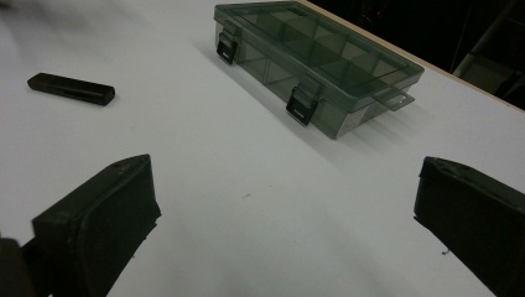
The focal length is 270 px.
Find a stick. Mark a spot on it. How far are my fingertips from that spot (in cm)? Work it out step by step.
Where the fingertips would meet: pixel (283, 163), depth ≈ 11.2 cm
Stick: pixel (69, 87), depth ≈ 21.0 cm
Forward = object depth − fingertip depth = 21.0 − 11.2 = 9.8 cm
Right of the fingertips ≈ -16.0 cm
Down from the fingertips ≈ -5.4 cm
Distance = √(forward² + right² + down²) = √(9.8² + (-16.0)² + (-5.4)²) = 19.5 cm
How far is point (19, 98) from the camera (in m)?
0.203
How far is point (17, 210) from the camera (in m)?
0.145
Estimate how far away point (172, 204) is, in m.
0.165
